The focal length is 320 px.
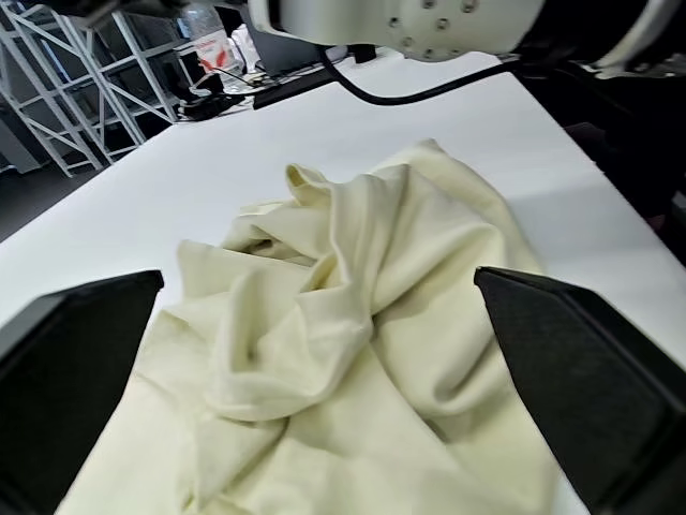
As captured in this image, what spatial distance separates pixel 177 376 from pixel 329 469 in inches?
4.42

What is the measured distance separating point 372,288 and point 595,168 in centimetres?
20.8

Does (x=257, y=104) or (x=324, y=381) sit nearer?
(x=324, y=381)

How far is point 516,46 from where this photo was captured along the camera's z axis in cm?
14.9

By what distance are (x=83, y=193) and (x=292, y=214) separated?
2.019ft

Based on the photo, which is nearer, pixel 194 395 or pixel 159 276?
pixel 159 276

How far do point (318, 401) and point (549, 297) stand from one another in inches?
3.84

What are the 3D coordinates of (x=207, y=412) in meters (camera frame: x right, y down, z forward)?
(-0.058, 0.062, 0.141)

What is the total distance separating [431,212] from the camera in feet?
0.554

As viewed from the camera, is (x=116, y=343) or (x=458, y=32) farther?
(x=458, y=32)

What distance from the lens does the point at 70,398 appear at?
0.208 feet

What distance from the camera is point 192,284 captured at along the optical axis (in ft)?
0.714

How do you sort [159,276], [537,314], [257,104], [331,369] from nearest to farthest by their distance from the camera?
[537,314]
[159,276]
[331,369]
[257,104]

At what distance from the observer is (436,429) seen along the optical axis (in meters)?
0.121

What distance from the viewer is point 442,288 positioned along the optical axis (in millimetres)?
158

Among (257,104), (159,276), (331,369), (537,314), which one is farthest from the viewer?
(257,104)

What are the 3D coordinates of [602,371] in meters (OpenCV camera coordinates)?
(0.045, 0.017, 0.055)

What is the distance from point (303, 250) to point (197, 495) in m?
0.127

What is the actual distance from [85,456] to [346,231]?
0.400 ft

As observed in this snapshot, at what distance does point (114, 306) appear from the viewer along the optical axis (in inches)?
3.06

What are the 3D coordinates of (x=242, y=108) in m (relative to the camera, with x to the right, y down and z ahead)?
(-0.219, -0.363, 0.733)

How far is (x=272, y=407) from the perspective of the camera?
13.2 cm

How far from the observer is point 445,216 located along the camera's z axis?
166 mm
